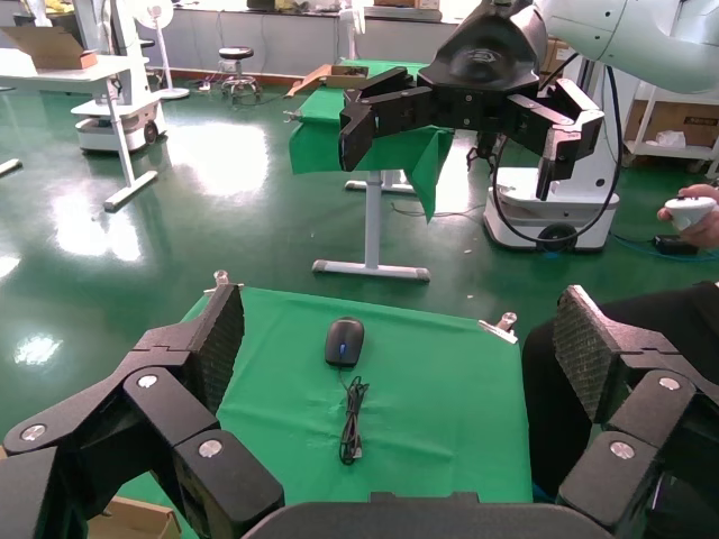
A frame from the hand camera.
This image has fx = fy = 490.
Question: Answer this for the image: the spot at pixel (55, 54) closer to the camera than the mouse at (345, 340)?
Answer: no

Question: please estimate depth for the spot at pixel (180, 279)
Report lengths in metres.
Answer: Around 2.497 metres.

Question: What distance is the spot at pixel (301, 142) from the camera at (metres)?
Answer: I'd estimate 1.960 metres.

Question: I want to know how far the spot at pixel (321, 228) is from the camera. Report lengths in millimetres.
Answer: Maybe 2975 millimetres.

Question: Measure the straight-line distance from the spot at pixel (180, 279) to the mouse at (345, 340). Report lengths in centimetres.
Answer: About 190.9 centimetres, straight-line.

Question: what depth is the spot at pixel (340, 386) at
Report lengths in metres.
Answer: Roughly 0.765 metres from the viewpoint.

